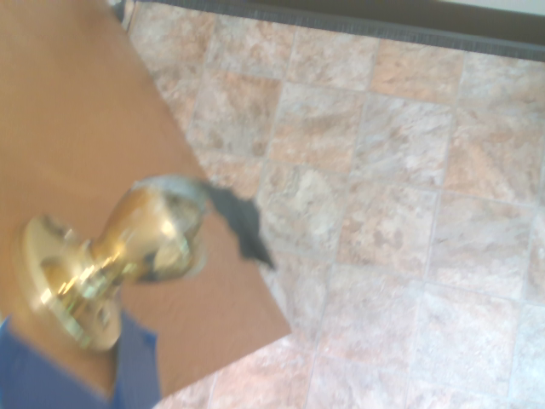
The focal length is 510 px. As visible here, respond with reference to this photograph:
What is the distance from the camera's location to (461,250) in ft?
3.713

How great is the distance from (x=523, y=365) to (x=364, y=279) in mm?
361

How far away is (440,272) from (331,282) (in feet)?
0.772

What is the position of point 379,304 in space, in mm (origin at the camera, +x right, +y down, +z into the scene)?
(228, 226, 1116)

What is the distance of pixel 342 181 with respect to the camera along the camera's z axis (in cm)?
119.2

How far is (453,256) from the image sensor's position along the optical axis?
1129 millimetres

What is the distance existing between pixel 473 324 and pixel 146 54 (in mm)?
994

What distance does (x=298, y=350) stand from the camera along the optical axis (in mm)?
1109

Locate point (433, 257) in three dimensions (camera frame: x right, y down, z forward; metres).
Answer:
(0.347, 0.127, 1.131)

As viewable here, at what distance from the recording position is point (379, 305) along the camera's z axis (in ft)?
3.659

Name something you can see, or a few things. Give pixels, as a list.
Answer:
- knob [146,243]

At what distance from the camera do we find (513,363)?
107.1 centimetres

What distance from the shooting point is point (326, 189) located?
1.190m

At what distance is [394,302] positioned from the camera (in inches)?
43.89

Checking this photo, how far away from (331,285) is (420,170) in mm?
331
